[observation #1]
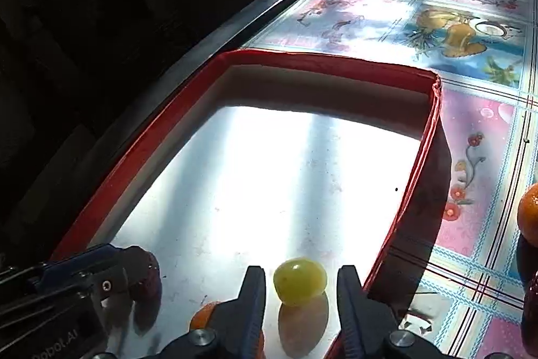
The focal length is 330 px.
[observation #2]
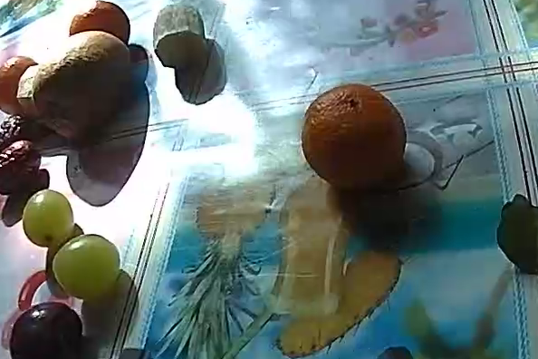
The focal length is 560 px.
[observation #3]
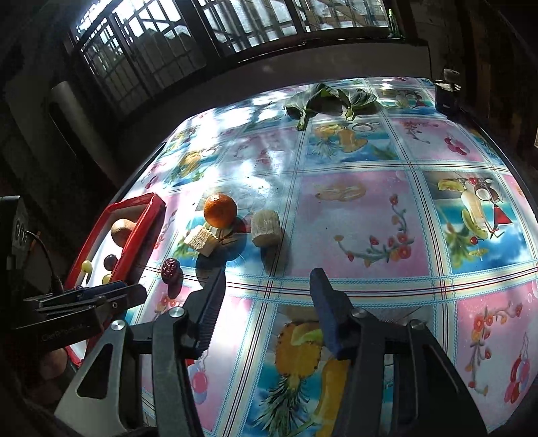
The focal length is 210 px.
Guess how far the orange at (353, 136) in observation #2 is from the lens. 17.8 cm
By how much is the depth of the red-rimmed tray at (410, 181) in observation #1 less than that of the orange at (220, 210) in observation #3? 5.5 cm
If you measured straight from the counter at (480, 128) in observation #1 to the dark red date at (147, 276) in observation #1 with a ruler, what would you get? 23.2 cm
